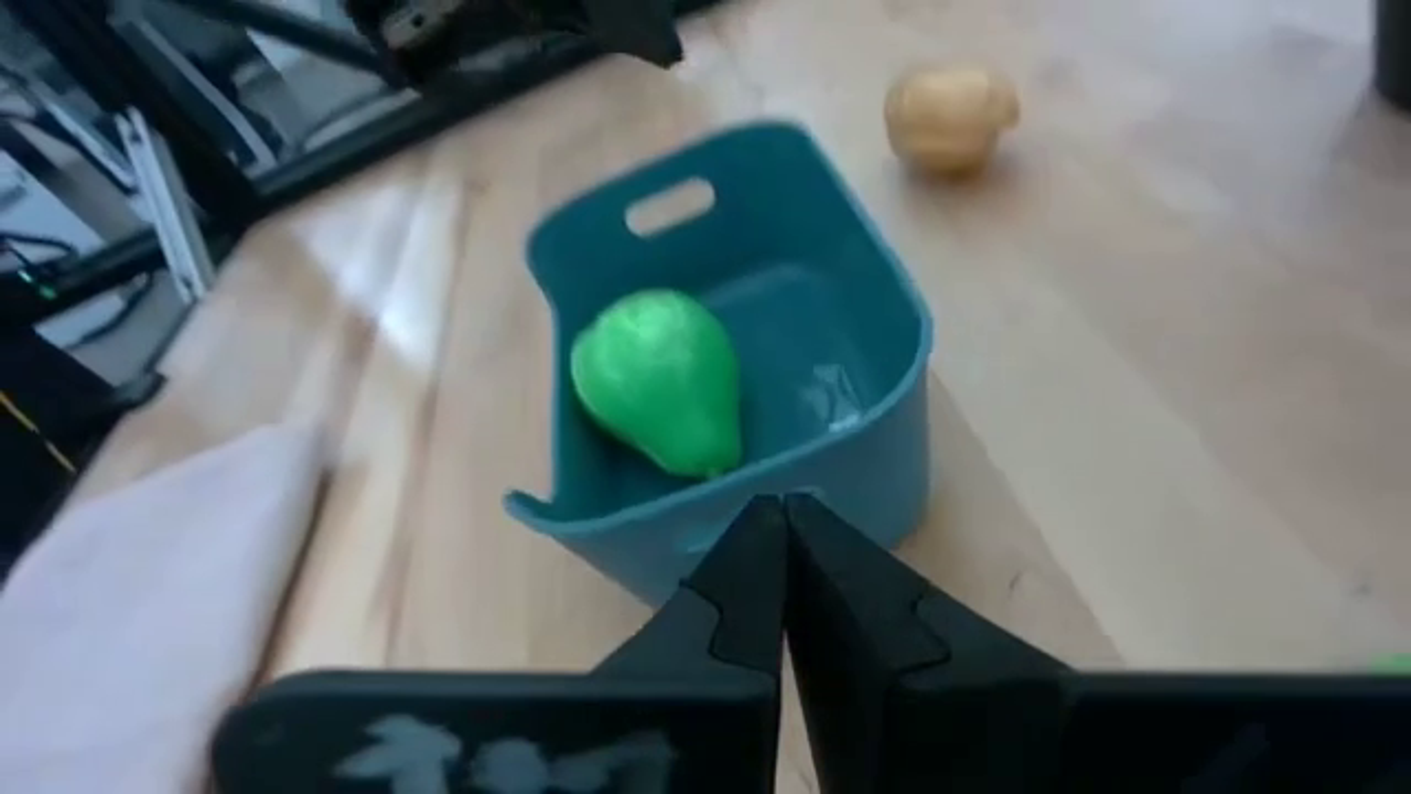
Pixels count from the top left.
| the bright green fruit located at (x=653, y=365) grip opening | 48 mm. |
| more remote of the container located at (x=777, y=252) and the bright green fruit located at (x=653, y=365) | The container. |
